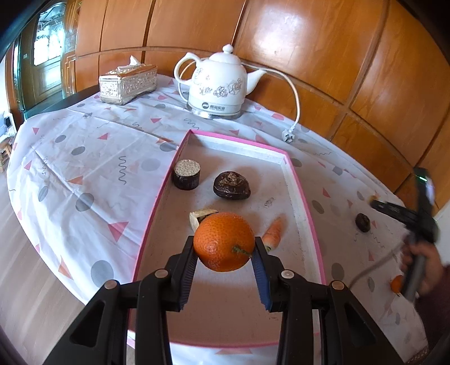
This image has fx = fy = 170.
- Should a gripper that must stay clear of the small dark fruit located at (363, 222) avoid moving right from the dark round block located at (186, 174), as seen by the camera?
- Yes.
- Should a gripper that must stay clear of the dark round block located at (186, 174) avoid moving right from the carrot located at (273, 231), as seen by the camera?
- No.
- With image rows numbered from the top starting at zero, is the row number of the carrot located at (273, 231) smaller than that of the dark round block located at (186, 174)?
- No.
